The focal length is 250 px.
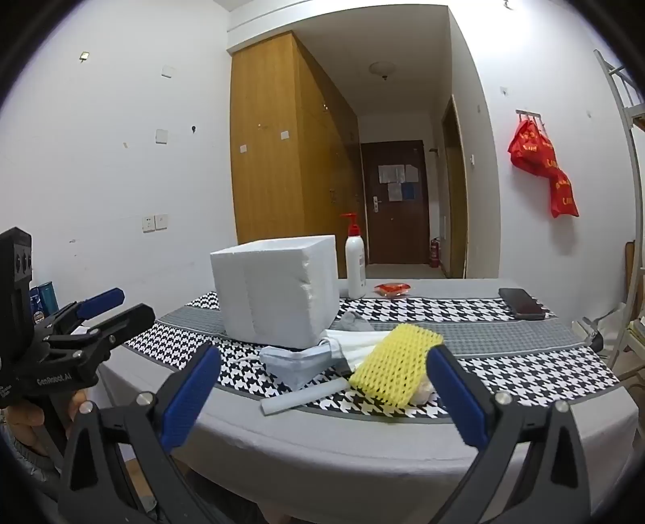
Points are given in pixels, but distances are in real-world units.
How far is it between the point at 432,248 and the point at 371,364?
12.164ft

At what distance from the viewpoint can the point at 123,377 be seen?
277 millimetres

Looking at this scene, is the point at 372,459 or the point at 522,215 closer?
the point at 372,459

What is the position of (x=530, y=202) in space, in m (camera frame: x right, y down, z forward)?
(1.198, -0.414, 1.006)

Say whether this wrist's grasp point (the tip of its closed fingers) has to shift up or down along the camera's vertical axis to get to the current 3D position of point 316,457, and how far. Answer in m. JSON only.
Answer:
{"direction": "down", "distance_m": 0.129}

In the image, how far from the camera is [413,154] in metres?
3.370

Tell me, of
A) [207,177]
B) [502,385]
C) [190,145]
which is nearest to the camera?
[502,385]

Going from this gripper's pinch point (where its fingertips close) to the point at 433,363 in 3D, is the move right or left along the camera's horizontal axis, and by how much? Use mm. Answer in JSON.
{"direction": "right", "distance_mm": 49}

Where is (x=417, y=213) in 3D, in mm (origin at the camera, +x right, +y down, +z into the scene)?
(1477, -961, 3612)

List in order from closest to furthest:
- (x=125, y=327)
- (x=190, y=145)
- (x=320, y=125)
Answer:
1. (x=125, y=327)
2. (x=190, y=145)
3. (x=320, y=125)

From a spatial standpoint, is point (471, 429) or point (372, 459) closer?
point (471, 429)

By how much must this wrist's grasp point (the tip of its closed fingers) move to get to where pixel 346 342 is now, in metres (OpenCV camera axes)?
(0.027, 0.047, 0.165)

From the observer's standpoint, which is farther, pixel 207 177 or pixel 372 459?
pixel 207 177

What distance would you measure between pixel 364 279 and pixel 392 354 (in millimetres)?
335

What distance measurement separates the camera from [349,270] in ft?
1.821

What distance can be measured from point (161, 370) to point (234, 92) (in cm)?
206.2

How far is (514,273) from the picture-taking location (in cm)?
114.6

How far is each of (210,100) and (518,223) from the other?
2.191 m

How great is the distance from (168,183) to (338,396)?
1440mm

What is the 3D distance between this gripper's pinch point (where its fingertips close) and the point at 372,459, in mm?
140

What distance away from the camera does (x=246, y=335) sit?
15.59 inches

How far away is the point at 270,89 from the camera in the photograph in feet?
4.634

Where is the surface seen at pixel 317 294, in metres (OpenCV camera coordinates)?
(-0.009, 0.030, 0.366)

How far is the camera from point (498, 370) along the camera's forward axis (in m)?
0.247

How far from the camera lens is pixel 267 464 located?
0.620ft

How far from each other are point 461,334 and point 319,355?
245 mm

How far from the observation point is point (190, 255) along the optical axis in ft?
4.496
